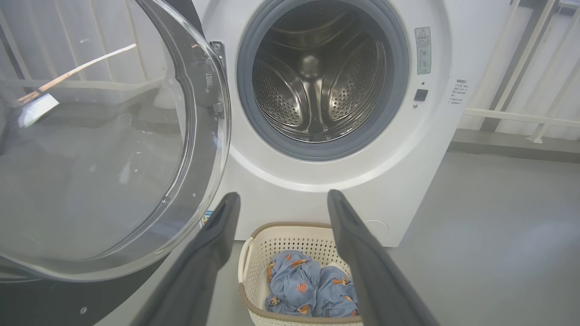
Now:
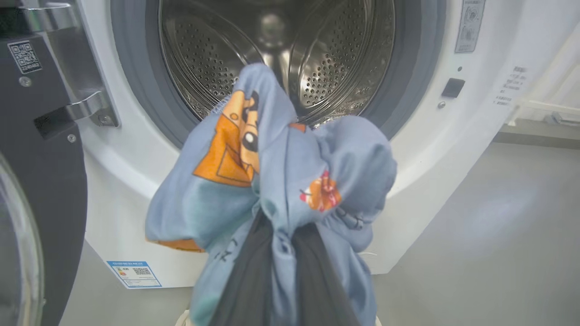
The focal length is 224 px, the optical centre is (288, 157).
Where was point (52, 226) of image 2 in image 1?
hidden
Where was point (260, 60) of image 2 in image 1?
[301, 86]
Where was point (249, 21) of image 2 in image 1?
[295, 60]
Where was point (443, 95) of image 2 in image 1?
[415, 99]
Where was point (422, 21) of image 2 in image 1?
[393, 59]
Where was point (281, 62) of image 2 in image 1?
[315, 87]
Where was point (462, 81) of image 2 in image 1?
[426, 90]
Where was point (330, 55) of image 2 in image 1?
[351, 82]
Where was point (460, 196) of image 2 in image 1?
[476, 200]
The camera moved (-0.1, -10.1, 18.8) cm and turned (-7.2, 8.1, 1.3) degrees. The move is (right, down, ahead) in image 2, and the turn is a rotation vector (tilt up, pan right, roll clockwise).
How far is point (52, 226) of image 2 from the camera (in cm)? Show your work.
Same point in image 1: hidden, so can't triangulate
Depth by eye: about 17.6 cm
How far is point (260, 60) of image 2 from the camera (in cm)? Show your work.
Same point in image 1: (301, 86)
Lens distortion: small
With the camera's turn undone = (301, 86) rotated by (7.2, -8.1, -1.3) degrees = (267, 53)
Disparity in x = 267 - 260 = 7 px, too small to triangulate
Depth by eye: about 53.6 cm
